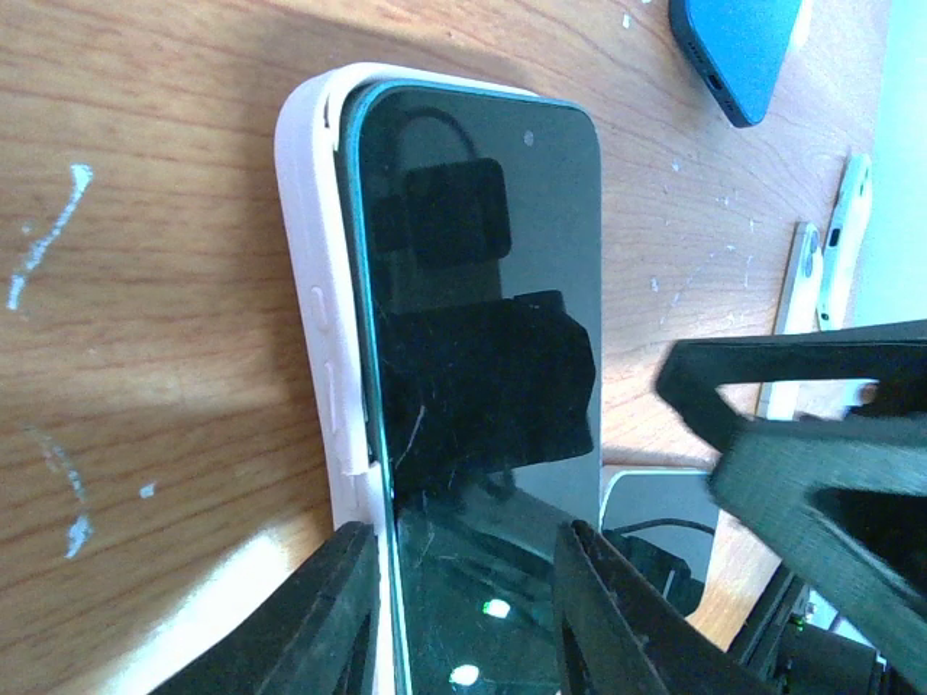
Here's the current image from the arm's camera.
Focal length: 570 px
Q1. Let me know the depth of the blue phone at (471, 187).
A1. ~10.2 cm.

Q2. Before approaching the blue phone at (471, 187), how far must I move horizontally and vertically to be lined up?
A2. Right by 0.1 cm, then up by 5.5 cm.

